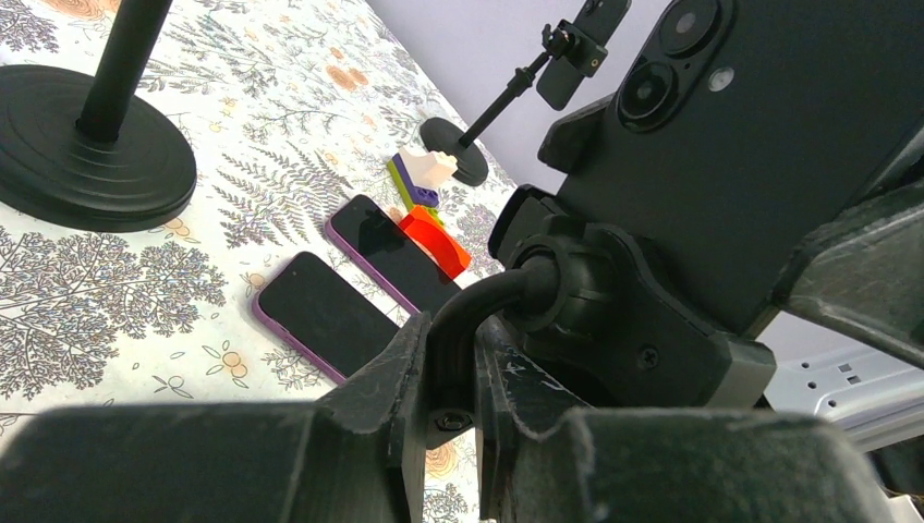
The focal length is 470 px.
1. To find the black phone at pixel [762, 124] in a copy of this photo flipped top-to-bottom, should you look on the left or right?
Right
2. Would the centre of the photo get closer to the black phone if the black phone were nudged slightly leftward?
Yes
